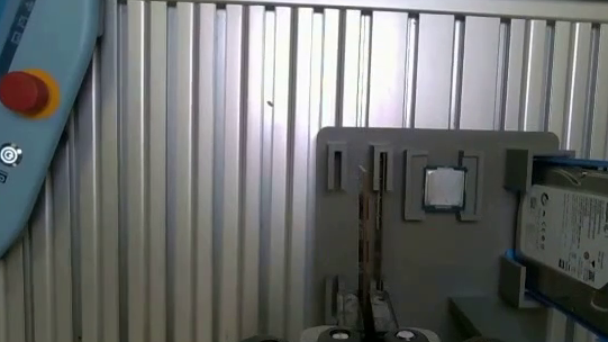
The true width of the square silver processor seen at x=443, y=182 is 0.034m.
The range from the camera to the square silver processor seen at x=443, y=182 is 0.359m.
